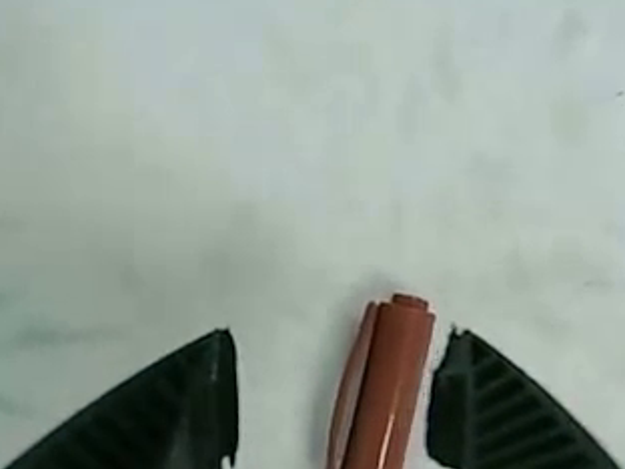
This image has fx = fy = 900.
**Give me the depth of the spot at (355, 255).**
approx. 21.5 centimeters

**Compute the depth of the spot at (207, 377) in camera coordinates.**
approx. 12.3 centimeters

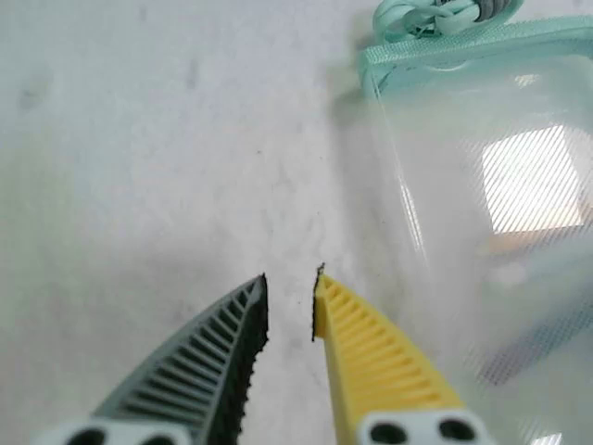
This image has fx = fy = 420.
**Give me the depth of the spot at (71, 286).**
approx. 19.7 centimeters

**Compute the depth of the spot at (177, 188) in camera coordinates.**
approx. 20.8 centimeters

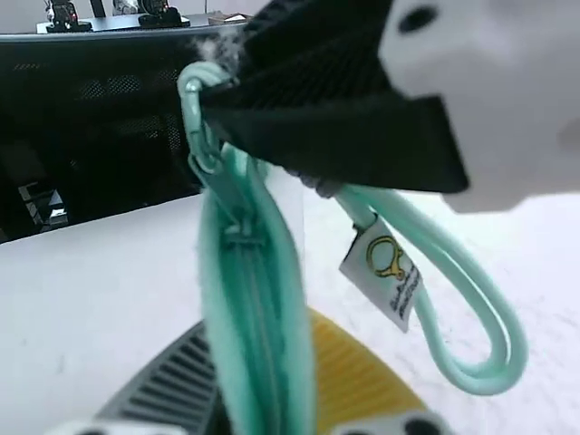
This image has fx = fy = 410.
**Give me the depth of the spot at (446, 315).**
approx. 35.2 centimeters

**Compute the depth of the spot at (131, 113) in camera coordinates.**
approx. 60.0 centimeters

